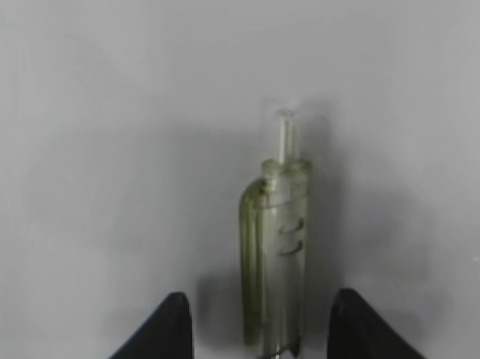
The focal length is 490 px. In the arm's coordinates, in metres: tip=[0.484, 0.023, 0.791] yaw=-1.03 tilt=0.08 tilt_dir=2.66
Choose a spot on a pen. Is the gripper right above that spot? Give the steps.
Pen: pixel (276, 280)
Going straight down, the gripper lands at: (256, 305)
Gap right in the picture ≈ 0.004 m
Gap up in the picture ≈ 0.013 m
Picture right, in the arm's axes = (cos(yaw), sin(yaw)) = (cos(-1.03), sin(-1.03)) = (0.515, -0.857)
Picture up, in the arm's axes = (-sin(yaw), cos(yaw)) = (0.857, 0.515)
Move = gap right × picture right + gap up × picture up = 0.004 × (0.515, -0.857) + 0.013 × (0.857, 0.515) = (0.013, 0.003) m
Target = tip + move = (0.484, 0.023) + (0.013, 0.003) = (0.497, 0.026) m
Length of the move = √(0.013² + 0.003²) = 0.013 m
Lined up (within 0.02 m)? 0.013 < 0.02, so yes
